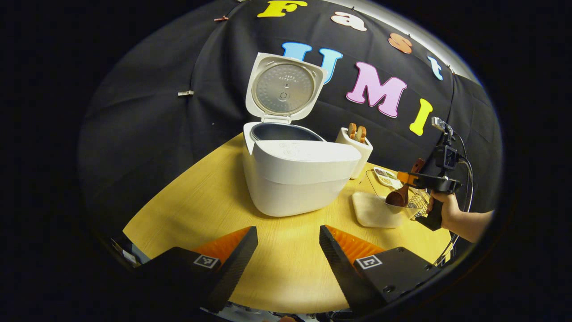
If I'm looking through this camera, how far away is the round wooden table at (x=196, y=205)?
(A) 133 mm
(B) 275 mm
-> (B)
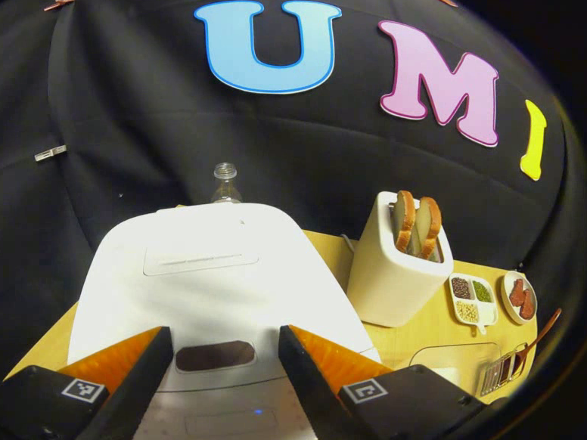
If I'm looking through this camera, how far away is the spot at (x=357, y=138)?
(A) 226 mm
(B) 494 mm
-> (B)
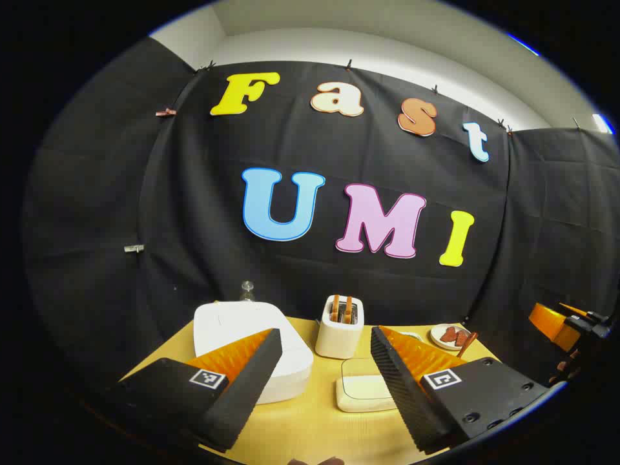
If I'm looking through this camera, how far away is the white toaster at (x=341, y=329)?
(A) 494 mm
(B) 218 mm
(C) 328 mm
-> (A)
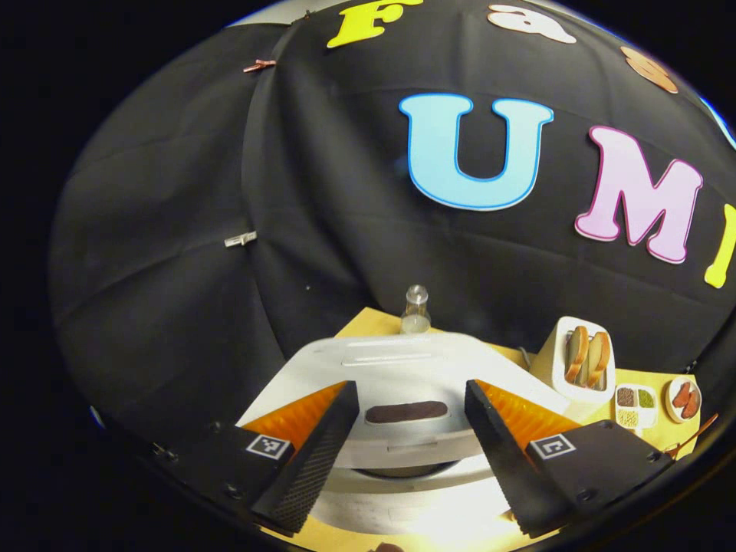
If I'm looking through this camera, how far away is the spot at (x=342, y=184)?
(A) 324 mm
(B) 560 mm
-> (B)
